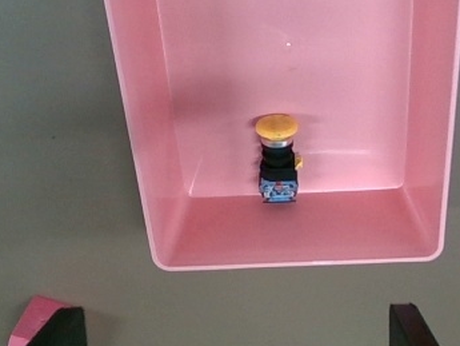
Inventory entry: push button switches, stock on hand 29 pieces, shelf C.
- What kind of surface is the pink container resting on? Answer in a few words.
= A plain grey surface.
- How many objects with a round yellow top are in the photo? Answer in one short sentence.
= There is one object with a round yellow top.
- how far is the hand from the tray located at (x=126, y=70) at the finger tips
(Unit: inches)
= 10
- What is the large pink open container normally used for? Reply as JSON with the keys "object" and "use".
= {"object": "pink open container", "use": "holding or storing items"}
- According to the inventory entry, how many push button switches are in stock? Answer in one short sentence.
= The entry lists 29 pieces in stock.
